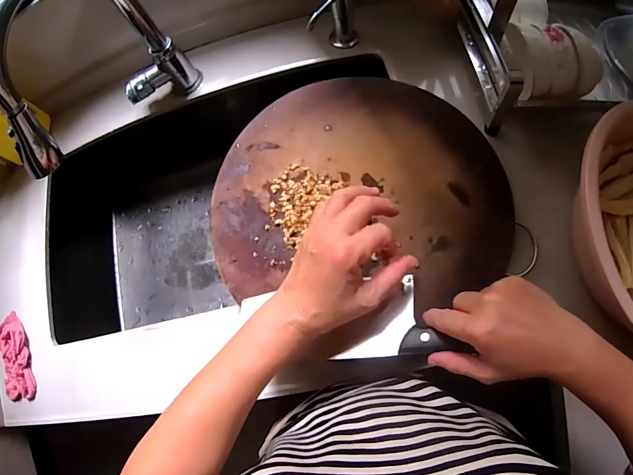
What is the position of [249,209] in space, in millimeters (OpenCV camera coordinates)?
(-82, -36, 489)

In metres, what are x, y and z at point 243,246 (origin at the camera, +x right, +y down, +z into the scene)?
(-0.089, 0.010, 0.479)

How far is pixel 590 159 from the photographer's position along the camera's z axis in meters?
0.356

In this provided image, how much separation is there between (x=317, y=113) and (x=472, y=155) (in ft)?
0.672

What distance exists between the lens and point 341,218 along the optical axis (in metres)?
0.320

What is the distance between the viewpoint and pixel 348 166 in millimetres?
483

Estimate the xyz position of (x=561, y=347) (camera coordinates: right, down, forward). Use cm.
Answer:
(18.4, 7.5, 24.9)

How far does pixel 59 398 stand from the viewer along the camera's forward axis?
50.3 cm

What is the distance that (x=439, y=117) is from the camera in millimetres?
484

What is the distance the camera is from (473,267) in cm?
43.5

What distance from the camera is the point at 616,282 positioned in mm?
322

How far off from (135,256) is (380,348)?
2.084 ft

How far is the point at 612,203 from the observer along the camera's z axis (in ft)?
1.276

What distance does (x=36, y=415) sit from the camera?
0.506 metres

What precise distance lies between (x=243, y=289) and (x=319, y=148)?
197mm

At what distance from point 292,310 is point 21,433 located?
686 mm
